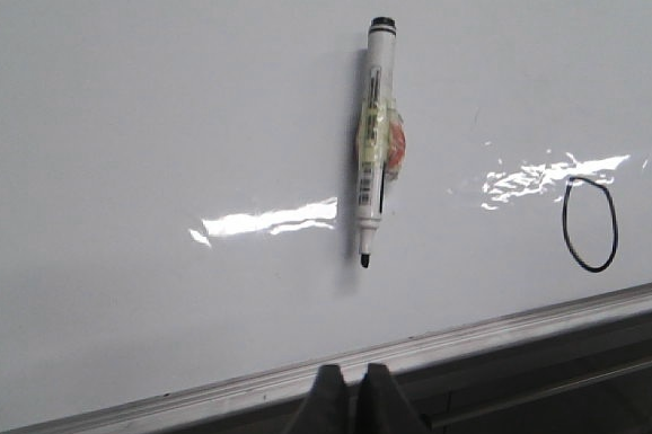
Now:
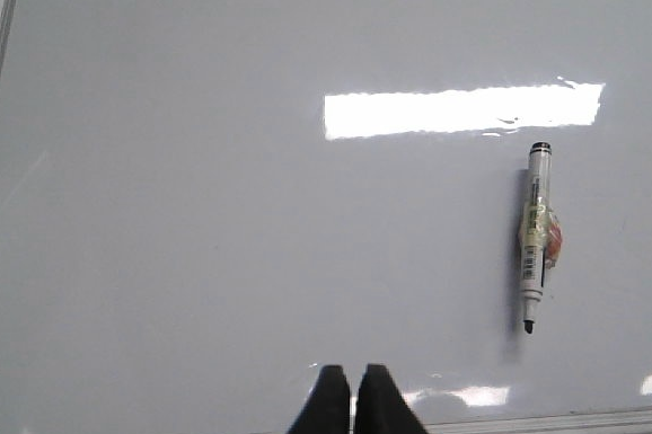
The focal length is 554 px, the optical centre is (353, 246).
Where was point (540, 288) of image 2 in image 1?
[378, 213]
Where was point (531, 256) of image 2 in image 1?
[369, 176]
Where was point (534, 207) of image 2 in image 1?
[373, 111]
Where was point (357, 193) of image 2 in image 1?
[141, 92]
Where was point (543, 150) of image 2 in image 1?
[385, 29]
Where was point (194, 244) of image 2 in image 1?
out of view
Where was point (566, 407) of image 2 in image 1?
[405, 333]
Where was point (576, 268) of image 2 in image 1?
[421, 176]
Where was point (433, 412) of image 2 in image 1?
[261, 361]
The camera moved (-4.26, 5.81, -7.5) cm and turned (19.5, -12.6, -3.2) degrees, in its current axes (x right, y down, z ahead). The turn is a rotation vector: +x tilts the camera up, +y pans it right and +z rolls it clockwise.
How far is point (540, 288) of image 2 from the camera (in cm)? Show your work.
In image 1: (378, 213)
Lens distortion: small
With the camera's turn undone = (378, 213) rotated by (-19.5, 12.6, 3.2) degrees = (505, 414)
Parallax in y = 414 - 288 = 126 px
Pixels from centre = 414 - 246 = 168 px
Depth = (focal length * move down - pixels from centre * move ahead) / parallax = (554 * 5.81 - 168 * (-7.5)) / 126 = (3218.74 - (-1260)) / 126 = 4478.74 / 126 = 35.5 cm
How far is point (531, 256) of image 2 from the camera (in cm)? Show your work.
In image 1: (369, 176)
Lens distortion: small
With the camera's turn undone = (369, 176) rotated by (-19.5, 12.6, 3.2) degrees = (495, 373)
Parallax in y = 373 - 256 = 117 px
Pixels from centre = 373 - 246 = 127 px
Depth = (focal length * move down - pixels from centre * move ahead) / parallax = (554 * 5.81 - 127 * (-7.5)) / 117 = (3218.74 - (-952.5)) / 117 = 4171.24 / 117 = 35.7 cm
